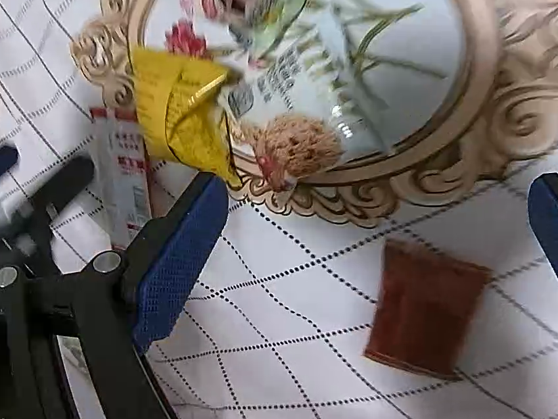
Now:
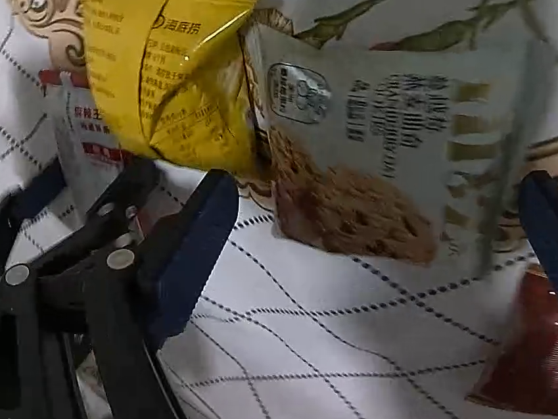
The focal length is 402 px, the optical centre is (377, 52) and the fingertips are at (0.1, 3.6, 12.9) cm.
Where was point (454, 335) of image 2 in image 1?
[350, 296]
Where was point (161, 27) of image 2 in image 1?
[180, 82]
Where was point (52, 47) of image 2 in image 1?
[104, 91]
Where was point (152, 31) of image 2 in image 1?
[175, 84]
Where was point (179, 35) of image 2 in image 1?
[188, 87]
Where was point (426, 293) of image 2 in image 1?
[326, 257]
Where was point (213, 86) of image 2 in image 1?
[206, 117]
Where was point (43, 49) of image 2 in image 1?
[97, 92]
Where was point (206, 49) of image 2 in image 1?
[202, 95]
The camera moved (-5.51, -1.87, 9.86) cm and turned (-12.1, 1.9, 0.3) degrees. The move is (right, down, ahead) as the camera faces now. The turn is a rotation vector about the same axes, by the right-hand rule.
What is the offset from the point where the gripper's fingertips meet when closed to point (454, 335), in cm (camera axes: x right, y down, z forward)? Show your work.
Match in image 1: (350, 296)
Lens distortion: too large to triangulate
Depth: about 13.6 cm
Right of the camera: about 3.2 cm
Down from the camera: about 11.9 cm
From the fingertips = (right, down, depth) - fingertips = (3.2, 11.9, 13.6) - (0.1, 3.6, 12.9) = (3.1, 8.3, 0.7) cm
Would closing now pinch that exact spot? no
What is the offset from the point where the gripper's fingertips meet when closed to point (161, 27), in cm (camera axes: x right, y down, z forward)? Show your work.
Match in image 1: (180, 82)
Lens distortion: too large to triangulate
Depth: about 11.9 cm
Right of the camera: about -7.2 cm
Down from the camera: about -0.8 cm
From the fingertips = (right, down, depth) - fingertips = (-7.2, -0.8, 11.9) - (0.1, 3.6, 12.9) = (-7.3, -4.4, -1.0) cm
Would closing now pinch that exact spot? no
